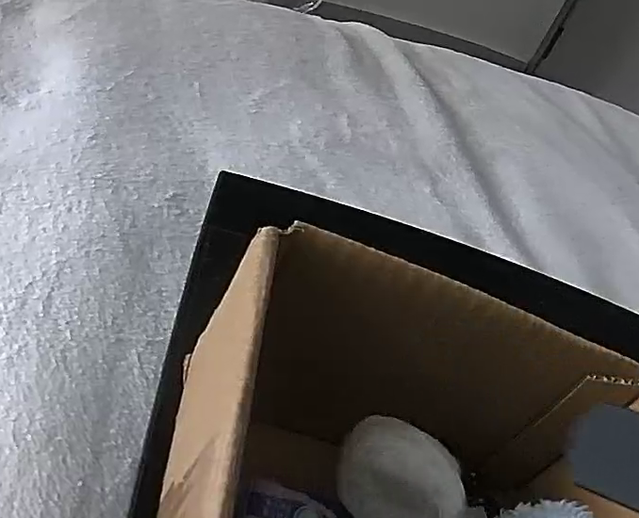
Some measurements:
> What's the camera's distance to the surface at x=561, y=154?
501 millimetres.
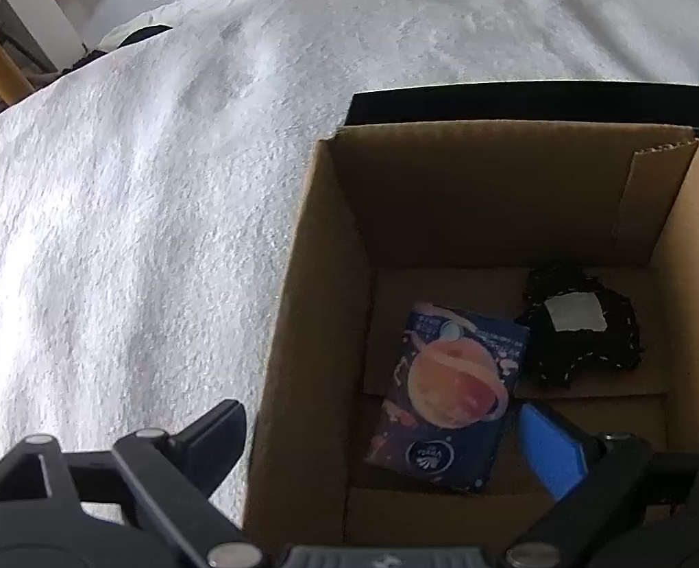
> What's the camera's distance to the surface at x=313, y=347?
162 millimetres.
